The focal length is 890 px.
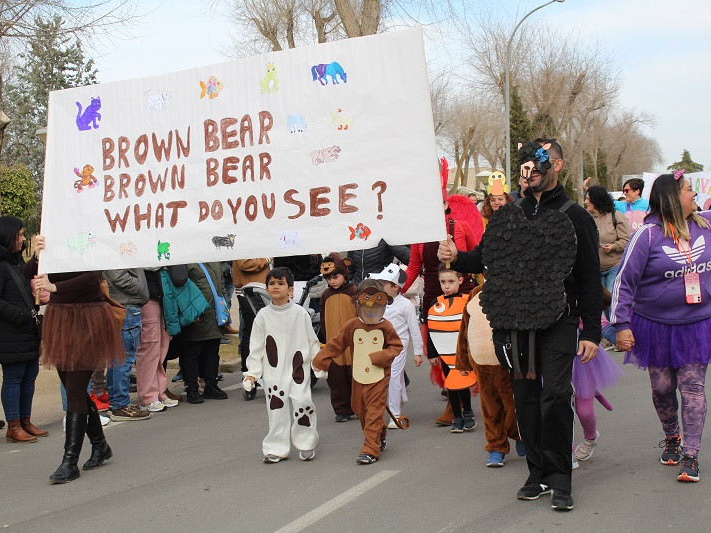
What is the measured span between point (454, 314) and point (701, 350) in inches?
91.2

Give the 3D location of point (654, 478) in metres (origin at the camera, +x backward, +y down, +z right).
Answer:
(-5.83, 1.38, 1.95)

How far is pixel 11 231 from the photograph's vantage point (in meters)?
7.65

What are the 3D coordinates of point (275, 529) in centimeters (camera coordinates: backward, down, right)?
(-520, 154, -47)

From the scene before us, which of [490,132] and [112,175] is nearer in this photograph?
[112,175]

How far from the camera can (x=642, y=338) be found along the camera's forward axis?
593cm

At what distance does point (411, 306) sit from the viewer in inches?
324

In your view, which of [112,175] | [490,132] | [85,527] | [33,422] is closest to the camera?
[85,527]

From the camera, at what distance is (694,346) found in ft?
18.8

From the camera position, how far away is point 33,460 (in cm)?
739

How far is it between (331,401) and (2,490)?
10.5 ft

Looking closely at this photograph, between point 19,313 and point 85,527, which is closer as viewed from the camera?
point 85,527

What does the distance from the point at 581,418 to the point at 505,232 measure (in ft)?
5.42

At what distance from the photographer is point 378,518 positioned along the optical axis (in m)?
5.30

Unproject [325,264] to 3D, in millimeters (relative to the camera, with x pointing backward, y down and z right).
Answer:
(-8567, -19, -290)

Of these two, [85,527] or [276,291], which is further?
[276,291]

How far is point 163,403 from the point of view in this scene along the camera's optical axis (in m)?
9.54

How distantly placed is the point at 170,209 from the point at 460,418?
303cm

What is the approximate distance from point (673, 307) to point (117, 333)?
419cm

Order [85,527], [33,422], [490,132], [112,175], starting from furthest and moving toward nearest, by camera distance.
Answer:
1. [490,132]
2. [33,422]
3. [112,175]
4. [85,527]

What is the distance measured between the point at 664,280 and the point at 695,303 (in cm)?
24

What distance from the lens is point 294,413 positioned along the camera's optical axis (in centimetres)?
700

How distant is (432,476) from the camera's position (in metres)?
6.18
